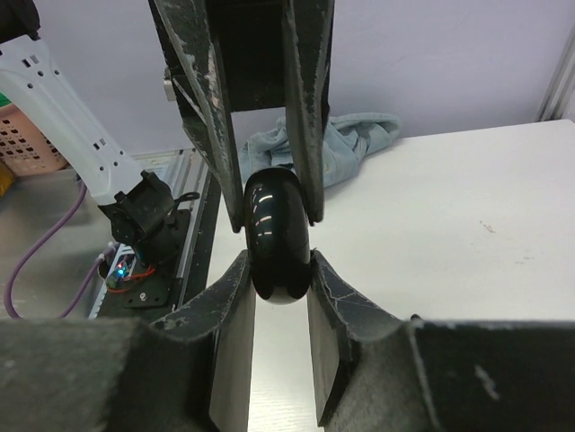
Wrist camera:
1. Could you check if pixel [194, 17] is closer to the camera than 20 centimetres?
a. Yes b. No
a. Yes
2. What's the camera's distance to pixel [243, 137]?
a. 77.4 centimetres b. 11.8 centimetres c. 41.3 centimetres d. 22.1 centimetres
a. 77.4 centimetres
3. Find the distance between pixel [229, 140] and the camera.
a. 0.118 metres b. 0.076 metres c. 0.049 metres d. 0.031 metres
a. 0.118 metres
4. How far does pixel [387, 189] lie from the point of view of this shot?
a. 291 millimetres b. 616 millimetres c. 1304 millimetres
b. 616 millimetres
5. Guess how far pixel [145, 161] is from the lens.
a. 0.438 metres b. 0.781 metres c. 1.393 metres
b. 0.781 metres
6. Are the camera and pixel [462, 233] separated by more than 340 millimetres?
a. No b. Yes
b. Yes
